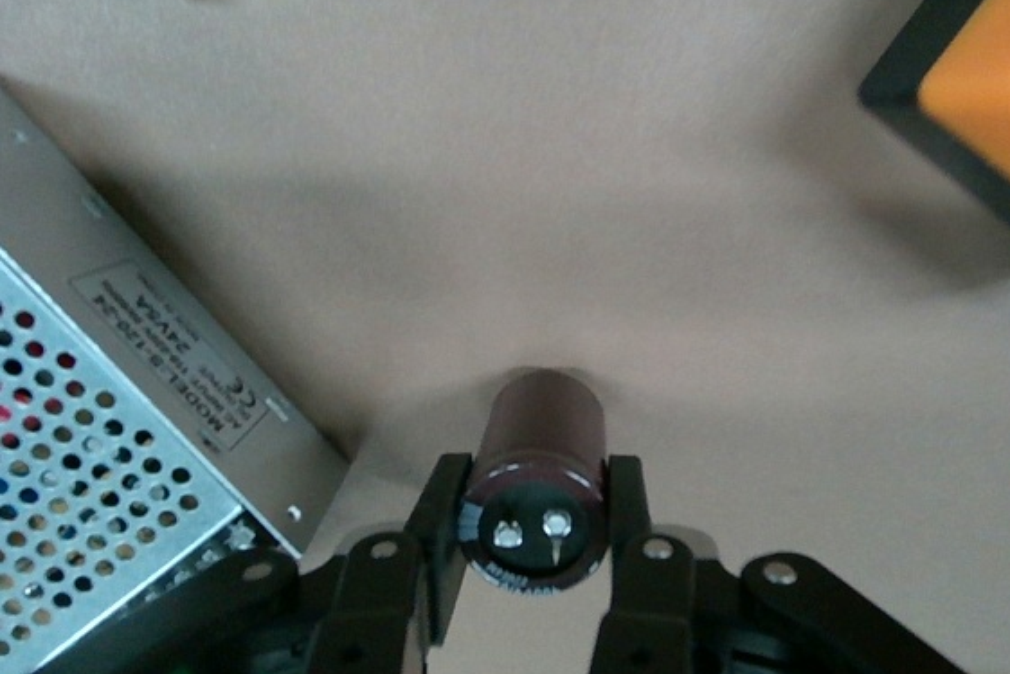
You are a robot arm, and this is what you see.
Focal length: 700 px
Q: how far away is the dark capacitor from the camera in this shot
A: 13.3 cm
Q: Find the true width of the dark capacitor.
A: 2.7 cm
